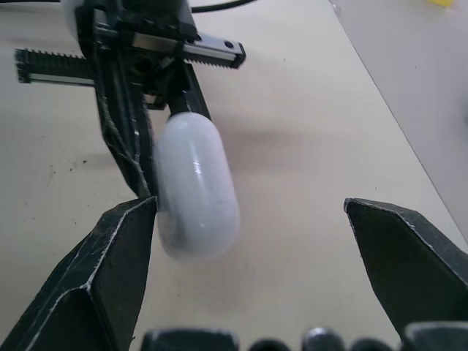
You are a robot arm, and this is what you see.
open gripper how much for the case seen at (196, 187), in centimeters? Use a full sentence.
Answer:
The true width of the case seen at (196, 187) is 2.5 centimeters.
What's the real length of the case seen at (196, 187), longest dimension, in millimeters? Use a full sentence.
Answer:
At its longest, the case seen at (196, 187) measures roughly 48 millimeters.
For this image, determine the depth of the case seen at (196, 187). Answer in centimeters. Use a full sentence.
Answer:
The case seen at (196, 187) lies at roughly 9.1 centimeters from the camera.
